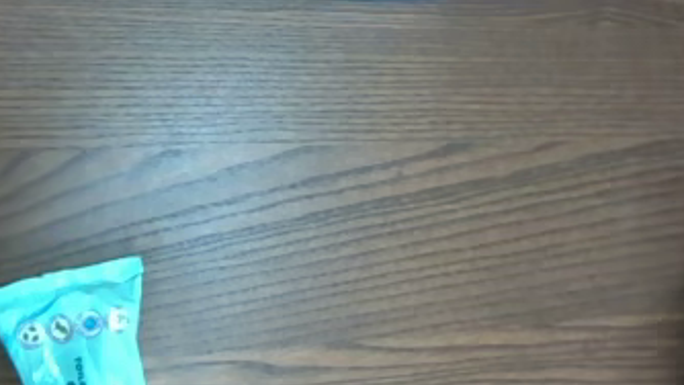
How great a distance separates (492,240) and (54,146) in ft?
0.917

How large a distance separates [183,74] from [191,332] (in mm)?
150

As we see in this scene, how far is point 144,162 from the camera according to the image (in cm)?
36.8

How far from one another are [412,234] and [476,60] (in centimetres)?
12.2

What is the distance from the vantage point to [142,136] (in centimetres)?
36.9

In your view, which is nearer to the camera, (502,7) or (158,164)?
(158,164)

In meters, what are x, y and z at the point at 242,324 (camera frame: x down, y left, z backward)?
(0.077, 0.059, -0.385)

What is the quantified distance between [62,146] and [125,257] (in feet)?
0.235

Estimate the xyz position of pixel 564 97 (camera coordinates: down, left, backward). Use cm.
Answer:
(-6.4, -14.5, -47.9)

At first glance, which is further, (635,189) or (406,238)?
(635,189)

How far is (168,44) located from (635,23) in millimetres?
328

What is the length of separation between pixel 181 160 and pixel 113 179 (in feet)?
0.132

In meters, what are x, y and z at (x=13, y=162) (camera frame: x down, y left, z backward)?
(-0.017, 0.180, -0.341)

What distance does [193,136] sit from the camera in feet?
1.248

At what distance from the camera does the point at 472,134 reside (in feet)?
1.478

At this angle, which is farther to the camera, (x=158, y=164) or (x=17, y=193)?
(x=158, y=164)

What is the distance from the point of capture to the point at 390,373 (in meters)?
0.420

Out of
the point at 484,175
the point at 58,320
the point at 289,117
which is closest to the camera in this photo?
the point at 58,320

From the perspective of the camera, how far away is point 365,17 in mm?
426

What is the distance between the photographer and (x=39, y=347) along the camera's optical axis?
32.1 centimetres

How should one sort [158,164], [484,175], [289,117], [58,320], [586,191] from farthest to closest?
[586,191]
[484,175]
[289,117]
[158,164]
[58,320]

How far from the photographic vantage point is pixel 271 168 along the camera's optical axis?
0.397 metres

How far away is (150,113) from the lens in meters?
0.371
